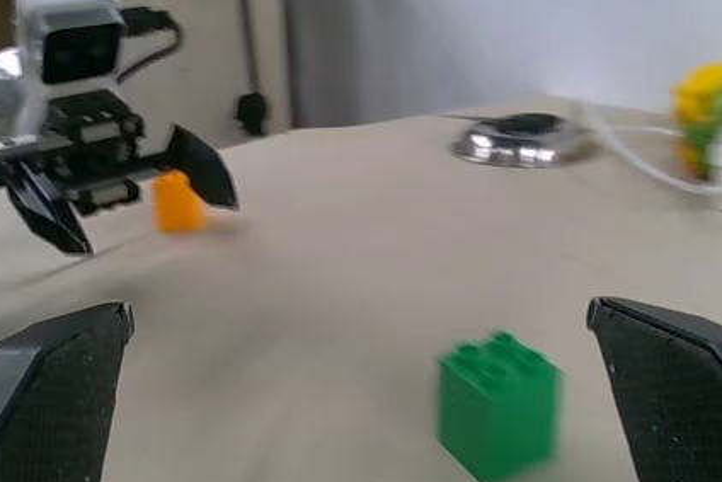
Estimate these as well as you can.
(1) Can you estimate how wide the green cube actually is?
Solution: 0.042 m
(2) the depth at the green cube?
Solution: 0.231 m
